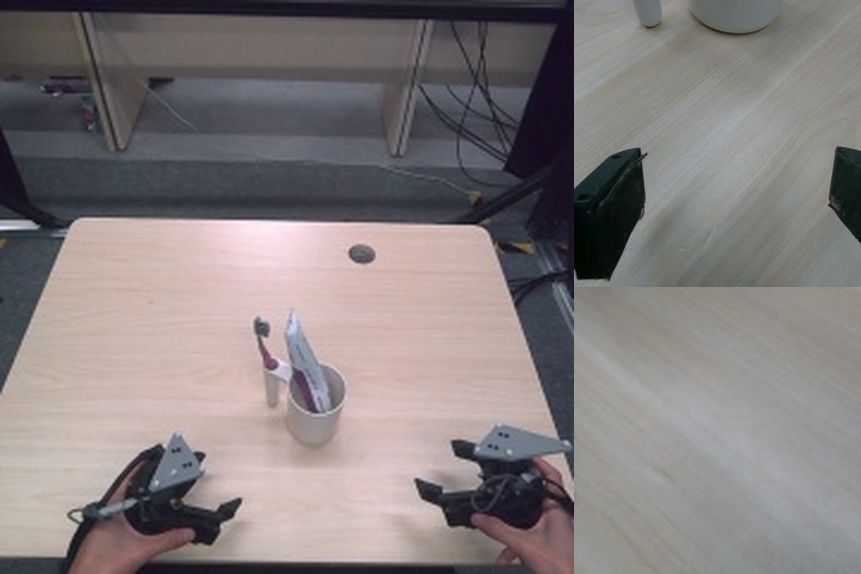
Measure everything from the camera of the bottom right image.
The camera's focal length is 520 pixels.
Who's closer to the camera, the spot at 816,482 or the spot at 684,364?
The spot at 816,482
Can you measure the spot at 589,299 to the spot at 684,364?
About 5.1 cm
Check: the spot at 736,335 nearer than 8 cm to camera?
No
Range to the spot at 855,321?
About 17.9 cm
